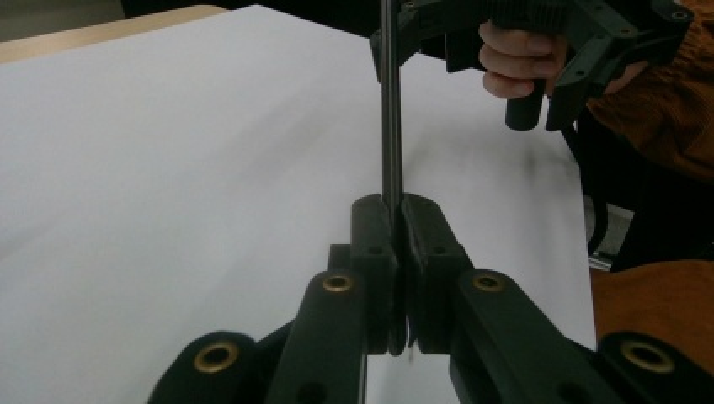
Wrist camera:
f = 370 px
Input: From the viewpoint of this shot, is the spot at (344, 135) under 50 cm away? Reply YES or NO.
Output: YES.
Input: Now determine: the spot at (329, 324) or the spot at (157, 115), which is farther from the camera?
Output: The spot at (157, 115).
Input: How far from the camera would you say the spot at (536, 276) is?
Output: 23.2 cm.
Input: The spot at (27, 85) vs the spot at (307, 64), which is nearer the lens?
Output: The spot at (27, 85).
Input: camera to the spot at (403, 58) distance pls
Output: 21.7 cm.
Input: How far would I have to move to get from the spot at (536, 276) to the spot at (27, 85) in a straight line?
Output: 41.7 cm.
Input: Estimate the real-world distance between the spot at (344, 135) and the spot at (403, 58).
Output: 11.6 cm.
